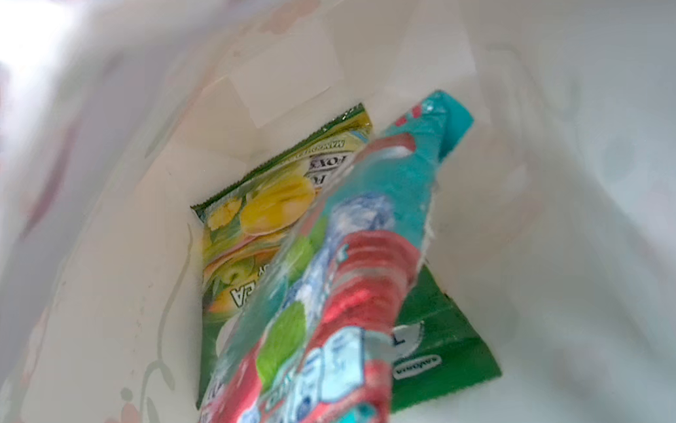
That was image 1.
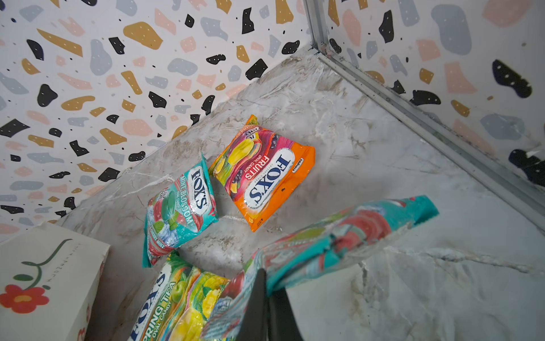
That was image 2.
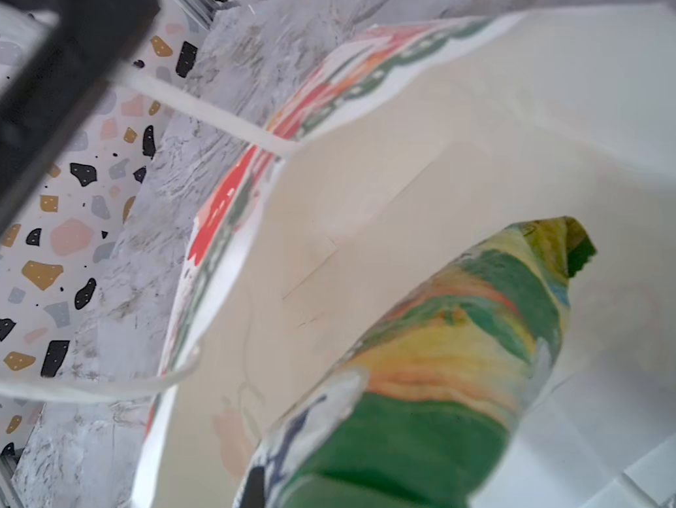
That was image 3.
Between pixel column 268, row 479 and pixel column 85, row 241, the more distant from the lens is pixel column 85, row 241.
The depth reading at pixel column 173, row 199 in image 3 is 56.2 cm.
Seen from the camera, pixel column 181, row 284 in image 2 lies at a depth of 24.9 cm.
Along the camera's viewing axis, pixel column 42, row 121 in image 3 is 6.0 cm out.
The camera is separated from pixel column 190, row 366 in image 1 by 22.9 cm.
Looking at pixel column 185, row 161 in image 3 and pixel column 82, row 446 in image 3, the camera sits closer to pixel column 82, row 446 in image 3.
